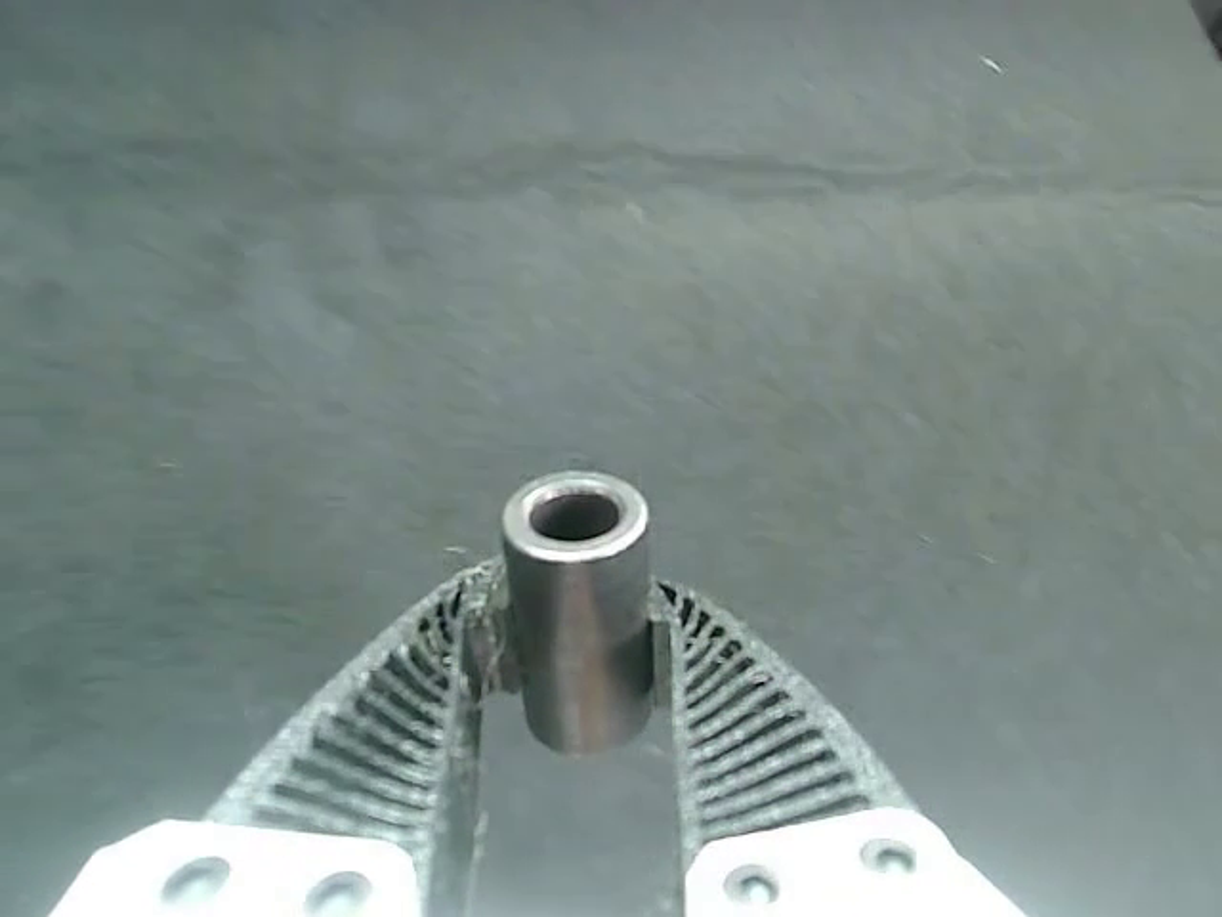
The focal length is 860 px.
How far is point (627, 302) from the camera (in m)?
0.216
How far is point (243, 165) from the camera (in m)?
0.185
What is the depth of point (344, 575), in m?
0.165
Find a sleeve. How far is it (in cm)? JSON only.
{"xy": [573, 572], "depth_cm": 11.0}
